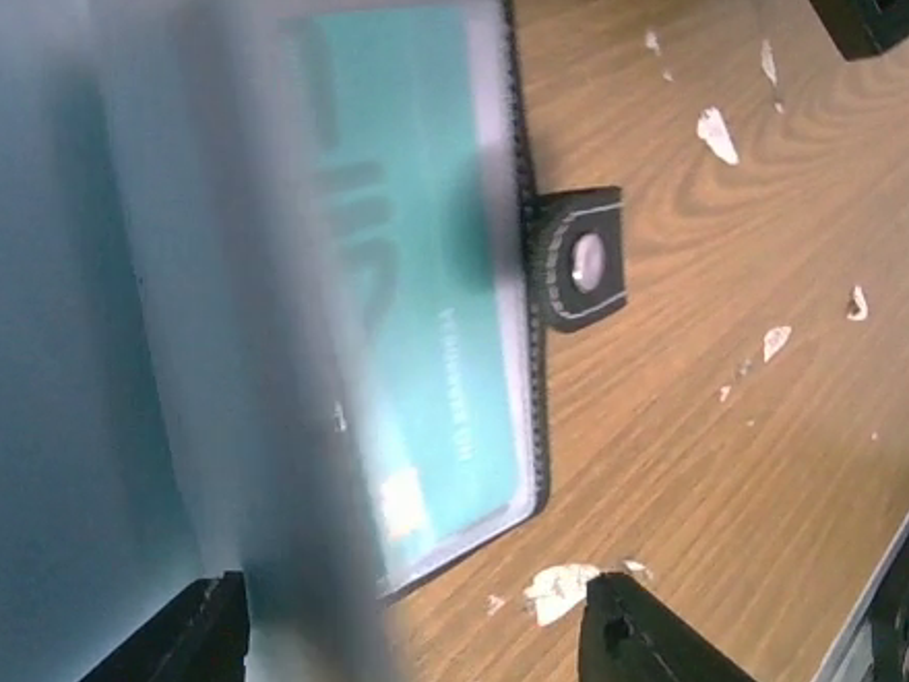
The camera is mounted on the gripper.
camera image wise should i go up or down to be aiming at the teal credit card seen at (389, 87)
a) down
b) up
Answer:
b
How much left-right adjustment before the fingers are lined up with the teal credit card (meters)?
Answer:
Left: 0.003 m
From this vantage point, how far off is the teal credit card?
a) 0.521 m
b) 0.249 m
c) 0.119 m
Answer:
c
